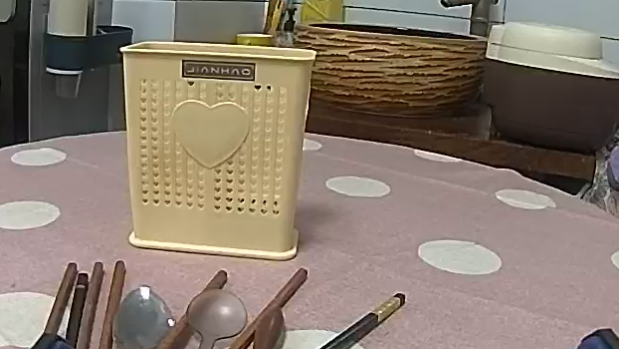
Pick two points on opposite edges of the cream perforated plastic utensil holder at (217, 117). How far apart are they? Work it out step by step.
True size ≈ 13.0 cm
Edges: (128, 140), (300, 155)
Size in pixels = √((300 − 128)² + (155 − 140)²) = 173 px
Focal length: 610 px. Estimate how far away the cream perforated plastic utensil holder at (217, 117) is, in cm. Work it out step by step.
Distance from the camera = focal length × true size ÷ size in pixels = 610 × 13.0 ÷ 173 = 45.8 cm
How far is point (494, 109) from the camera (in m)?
0.955
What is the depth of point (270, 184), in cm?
45.3
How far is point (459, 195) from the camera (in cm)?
65.2
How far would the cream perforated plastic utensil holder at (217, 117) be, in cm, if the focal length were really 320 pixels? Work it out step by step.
Distance from the camera = focal length × true size ÷ size in pixels = 320 × 13.0 ÷ 173 = 24.0 cm
